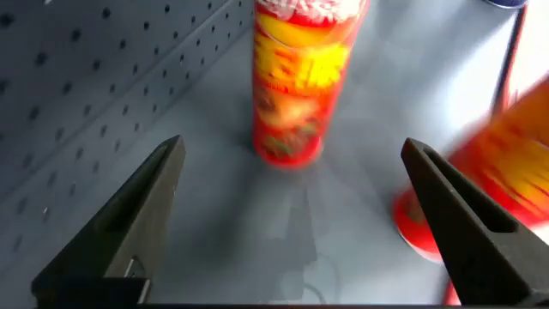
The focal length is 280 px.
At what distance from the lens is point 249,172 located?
0.25m

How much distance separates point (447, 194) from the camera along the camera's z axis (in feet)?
0.30

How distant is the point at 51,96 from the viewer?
0.20 meters

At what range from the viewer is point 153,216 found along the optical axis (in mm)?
88

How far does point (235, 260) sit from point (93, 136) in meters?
0.16

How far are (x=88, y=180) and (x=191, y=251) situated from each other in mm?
122

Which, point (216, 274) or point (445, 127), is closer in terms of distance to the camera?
point (216, 274)

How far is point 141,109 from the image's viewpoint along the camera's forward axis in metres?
0.27

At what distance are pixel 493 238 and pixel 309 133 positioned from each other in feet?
0.48

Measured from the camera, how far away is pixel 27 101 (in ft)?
0.61

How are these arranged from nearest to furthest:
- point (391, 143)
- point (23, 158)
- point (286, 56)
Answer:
point (286, 56) → point (23, 158) → point (391, 143)

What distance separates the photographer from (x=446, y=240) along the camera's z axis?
0.09 metres

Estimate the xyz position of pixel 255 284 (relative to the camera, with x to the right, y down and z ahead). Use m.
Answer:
(-0.014, 0.092, 0.206)

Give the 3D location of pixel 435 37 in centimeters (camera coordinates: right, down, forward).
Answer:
(20.1, -15.3, 34.2)

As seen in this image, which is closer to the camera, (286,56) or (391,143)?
(286,56)

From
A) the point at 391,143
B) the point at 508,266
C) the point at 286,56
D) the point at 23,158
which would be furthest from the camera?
the point at 391,143

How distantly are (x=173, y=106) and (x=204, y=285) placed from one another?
0.18 meters

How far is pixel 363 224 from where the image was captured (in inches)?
8.87

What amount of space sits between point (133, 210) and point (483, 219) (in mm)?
107

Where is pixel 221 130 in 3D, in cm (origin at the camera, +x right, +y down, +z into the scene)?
(-5.1, -3.0, 27.5)

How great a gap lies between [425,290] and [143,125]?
28.2 centimetres

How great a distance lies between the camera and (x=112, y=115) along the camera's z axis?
24.5 cm

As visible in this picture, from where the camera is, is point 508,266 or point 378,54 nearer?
point 508,266
